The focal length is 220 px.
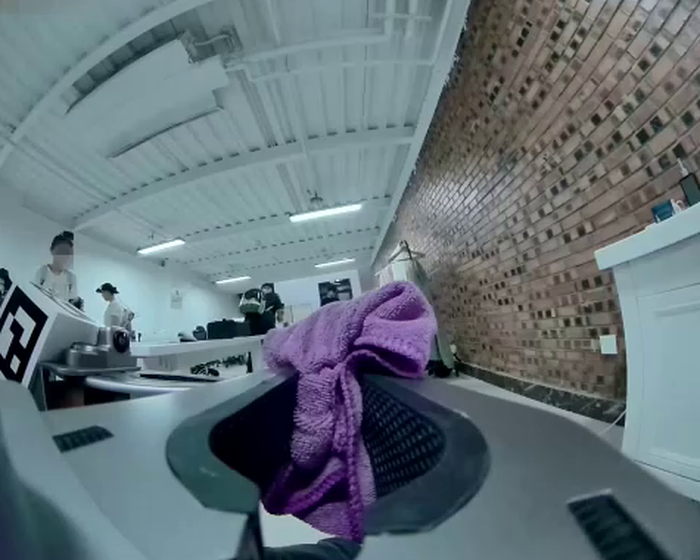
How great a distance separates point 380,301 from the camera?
4.41 inches

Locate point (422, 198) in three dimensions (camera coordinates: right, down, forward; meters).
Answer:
(0.887, -0.972, 2.542)

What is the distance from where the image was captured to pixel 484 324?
70.42 inches

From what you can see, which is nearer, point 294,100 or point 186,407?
point 186,407

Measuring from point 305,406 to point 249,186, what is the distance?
3401 millimetres

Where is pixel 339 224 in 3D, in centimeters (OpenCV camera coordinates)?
(-18.3, -102.8, 405.3)

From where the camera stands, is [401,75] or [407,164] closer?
[401,75]

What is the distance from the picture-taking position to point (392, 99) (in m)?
1.965

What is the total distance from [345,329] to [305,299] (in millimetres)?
4215

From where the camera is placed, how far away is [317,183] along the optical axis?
3.192m

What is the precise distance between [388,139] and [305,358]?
9.434 feet

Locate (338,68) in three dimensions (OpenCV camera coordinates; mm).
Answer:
(-59, -1908, 1516)

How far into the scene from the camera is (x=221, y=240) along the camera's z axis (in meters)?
3.736

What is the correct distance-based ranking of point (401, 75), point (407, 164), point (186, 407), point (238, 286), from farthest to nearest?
point (238, 286) > point (407, 164) > point (401, 75) > point (186, 407)

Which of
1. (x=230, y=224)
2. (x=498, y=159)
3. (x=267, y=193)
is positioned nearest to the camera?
(x=498, y=159)

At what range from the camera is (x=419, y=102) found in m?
1.952

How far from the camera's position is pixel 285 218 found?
379.9 cm

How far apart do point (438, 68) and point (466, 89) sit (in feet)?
1.473

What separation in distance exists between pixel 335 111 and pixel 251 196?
1.850m

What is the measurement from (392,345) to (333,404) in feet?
0.133

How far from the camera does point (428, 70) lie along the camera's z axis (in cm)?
154.5

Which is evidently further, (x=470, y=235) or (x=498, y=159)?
(x=470, y=235)

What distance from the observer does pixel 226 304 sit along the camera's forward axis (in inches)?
186.65
